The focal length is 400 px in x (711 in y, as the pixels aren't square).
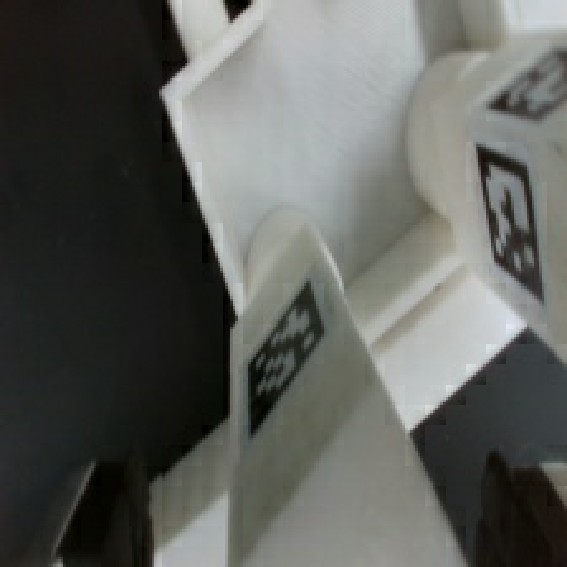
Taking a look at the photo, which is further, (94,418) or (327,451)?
(94,418)

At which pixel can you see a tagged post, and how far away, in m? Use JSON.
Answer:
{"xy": [287, 363], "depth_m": 0.089}

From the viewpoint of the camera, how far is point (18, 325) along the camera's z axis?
0.148m

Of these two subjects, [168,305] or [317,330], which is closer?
[317,330]

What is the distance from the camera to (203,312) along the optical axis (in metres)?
0.156

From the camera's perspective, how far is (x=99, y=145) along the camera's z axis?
141 mm

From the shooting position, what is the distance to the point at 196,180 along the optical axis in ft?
0.395

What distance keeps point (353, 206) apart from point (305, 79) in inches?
1.30

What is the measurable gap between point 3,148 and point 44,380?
0.164 feet

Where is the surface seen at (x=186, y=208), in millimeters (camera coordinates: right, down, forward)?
(-38, -15, 149)

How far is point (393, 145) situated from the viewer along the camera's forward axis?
154 mm

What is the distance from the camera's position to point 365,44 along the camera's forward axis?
146mm

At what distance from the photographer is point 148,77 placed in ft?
0.458

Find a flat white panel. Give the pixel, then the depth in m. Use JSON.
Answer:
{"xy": [254, 153], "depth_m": 0.148}

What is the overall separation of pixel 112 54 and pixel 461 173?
0.379 ft

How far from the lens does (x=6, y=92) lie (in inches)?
5.32

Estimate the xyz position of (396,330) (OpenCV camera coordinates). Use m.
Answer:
(0.037, 0.010, 0.137)

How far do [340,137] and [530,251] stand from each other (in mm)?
72

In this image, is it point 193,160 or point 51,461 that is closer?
point 193,160
